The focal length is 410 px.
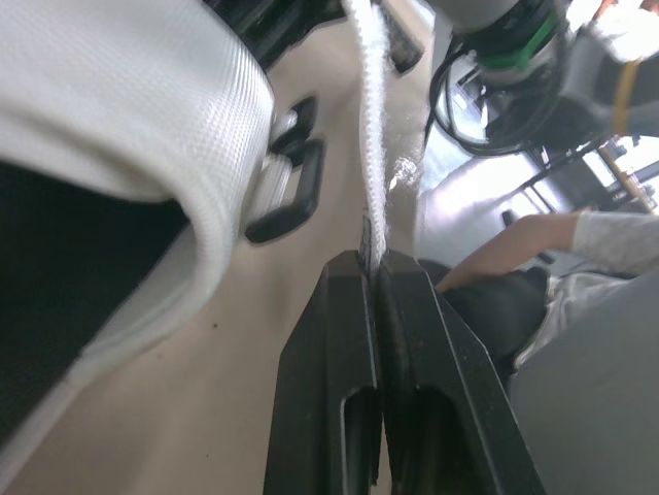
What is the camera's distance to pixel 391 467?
0.209ft

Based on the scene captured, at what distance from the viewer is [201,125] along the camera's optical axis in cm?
8.7

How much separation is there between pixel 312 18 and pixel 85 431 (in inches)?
6.82

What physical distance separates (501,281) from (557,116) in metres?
0.63

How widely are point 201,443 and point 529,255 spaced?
0.86 metres

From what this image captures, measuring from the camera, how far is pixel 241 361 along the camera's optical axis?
149 millimetres

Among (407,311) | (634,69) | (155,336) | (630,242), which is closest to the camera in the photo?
(407,311)

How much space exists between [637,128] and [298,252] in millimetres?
270

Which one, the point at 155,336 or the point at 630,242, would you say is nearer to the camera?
the point at 155,336

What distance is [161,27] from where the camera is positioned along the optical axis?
0.10m

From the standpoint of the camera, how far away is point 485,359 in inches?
2.45

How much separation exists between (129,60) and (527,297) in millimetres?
946

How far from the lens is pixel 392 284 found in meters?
0.07

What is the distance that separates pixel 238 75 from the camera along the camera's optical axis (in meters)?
0.11

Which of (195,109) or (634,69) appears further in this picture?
(634,69)

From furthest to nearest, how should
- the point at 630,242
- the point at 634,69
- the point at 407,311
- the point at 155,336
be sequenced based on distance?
the point at 630,242
the point at 634,69
the point at 155,336
the point at 407,311

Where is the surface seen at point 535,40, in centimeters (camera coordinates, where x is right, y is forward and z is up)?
(13.7, 27.3, 13.9)

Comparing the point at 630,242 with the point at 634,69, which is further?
the point at 630,242

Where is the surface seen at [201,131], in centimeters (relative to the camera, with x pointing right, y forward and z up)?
(-2.7, 8.6, 2.5)

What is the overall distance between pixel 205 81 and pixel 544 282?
1.00m

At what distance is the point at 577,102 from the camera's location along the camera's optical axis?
0.959 ft

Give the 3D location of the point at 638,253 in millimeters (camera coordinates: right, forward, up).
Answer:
(583, 770, -10)

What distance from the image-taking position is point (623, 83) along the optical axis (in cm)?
28.6
